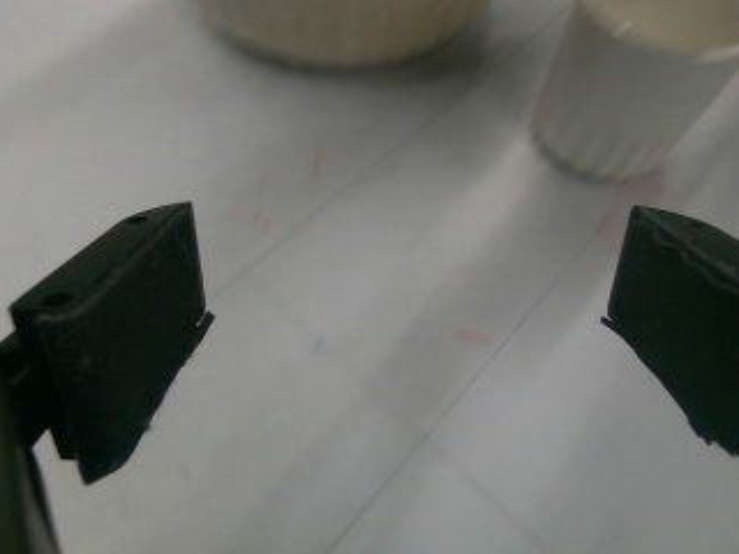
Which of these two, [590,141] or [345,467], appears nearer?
[345,467]

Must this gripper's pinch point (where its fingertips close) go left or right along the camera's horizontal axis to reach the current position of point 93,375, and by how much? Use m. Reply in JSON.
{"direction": "left", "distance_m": 0.043}

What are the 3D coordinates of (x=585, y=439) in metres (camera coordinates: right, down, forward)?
(0.074, 0.056, 0.170)

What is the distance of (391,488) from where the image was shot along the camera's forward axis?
6.35 inches

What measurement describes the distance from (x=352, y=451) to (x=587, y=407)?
0.084m

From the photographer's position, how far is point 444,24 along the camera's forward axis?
0.231 m

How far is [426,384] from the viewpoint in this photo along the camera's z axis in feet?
0.585

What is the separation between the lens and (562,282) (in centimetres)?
19.9

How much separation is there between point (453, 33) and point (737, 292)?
0.217 meters

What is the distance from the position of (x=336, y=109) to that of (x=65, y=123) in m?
0.126

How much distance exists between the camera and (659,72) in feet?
0.555

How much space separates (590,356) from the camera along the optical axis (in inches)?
7.25

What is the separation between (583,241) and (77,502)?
20.7 cm

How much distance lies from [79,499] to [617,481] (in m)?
0.173

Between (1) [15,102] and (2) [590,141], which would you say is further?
(1) [15,102]

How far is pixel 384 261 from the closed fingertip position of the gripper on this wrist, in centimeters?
9.5

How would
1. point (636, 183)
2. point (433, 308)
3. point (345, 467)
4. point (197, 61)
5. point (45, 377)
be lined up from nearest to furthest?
point (45, 377), point (345, 467), point (433, 308), point (636, 183), point (197, 61)

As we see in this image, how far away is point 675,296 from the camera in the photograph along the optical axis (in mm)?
80

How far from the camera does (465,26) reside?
25.0 centimetres

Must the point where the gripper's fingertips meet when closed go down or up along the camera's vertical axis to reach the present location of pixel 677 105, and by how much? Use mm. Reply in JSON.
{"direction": "up", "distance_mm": 58}

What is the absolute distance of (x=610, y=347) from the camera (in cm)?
18.6

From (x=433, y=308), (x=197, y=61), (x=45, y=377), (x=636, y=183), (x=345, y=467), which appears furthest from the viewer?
(x=197, y=61)

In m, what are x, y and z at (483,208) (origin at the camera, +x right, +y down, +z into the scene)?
(0.049, -0.029, 0.217)

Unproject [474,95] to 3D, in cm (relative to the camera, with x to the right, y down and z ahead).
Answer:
(5.2, -9.0, 24.8)

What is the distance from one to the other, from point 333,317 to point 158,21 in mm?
200

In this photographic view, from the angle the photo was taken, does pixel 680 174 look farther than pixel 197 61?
No

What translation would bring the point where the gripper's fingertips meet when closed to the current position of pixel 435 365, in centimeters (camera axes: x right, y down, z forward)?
(1.8, 3.7, 7.4)
